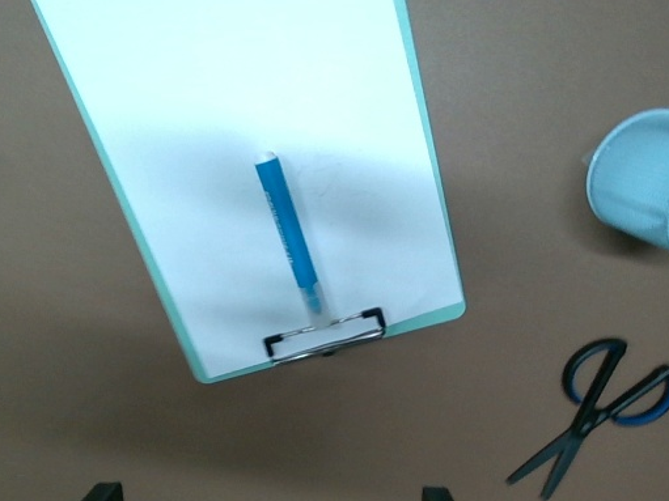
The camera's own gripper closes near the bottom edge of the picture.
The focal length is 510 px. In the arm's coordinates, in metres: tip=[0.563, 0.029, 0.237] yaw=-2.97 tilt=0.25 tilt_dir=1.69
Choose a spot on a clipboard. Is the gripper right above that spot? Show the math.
Clipboard: pixel (190, 103)
Where the gripper would land: (296, 285)
Gap right in the image ≈ -0.068 m
Gap up in the image ≈ 0.127 m
Image right, in the arm's axes = (cos(yaw), sin(yaw)) = (cos(-2.97), sin(-2.97)) = (-0.985, -0.171)
Image up, in the arm's axes = (-sin(yaw), cos(yaw)) = (0.171, -0.985)
Move = gap right * image right + gap up * image up = -0.068 * (-0.985, -0.171) + 0.127 * (0.171, -0.985) = (0.089, -0.113) m
Goal = tip + move = (0.563, 0.029) + (0.089, -0.113) = (0.652, -0.084) m
Distance to move = sqrt(0.089^2 + (-0.113)^2) = 0.144 m
Lined up (within 0.02 m)? 0.144 >= 0.02, so no
